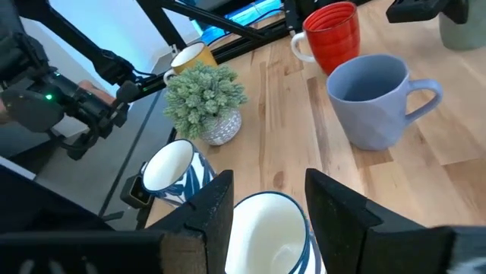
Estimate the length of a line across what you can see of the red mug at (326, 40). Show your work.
True span ≈ 11.7 cm
Edge pixels: (299, 58), (358, 19)
Span in the image = √((358 - 299)² + (58 - 19)²) = 71 px
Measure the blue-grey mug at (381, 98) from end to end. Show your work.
True span ≈ 10.9 cm
Edge pixels: (348, 61), (407, 126)
Span in the image = √((407 - 348)² + (126 - 61)²) = 88 px
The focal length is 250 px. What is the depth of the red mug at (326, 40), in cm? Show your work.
Depth = focal length · true span / span in the image = 250 · 11.7 / 71 = 41.2 cm
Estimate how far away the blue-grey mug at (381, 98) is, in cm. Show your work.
Depth = focal length · true span / span in the image = 250 · 10.9 / 88 = 31.0 cm
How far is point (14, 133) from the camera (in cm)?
352.6
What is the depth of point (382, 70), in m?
0.305
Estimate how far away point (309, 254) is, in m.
0.191
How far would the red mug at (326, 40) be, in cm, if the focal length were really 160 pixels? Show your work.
Depth = focal length · true span / span in the image = 160 · 11.7 / 71 = 26.4 cm
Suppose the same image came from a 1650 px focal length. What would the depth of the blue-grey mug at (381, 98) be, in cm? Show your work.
Depth = focal length · true span / span in the image = 1650 · 10.9 / 88 = 204.4 cm
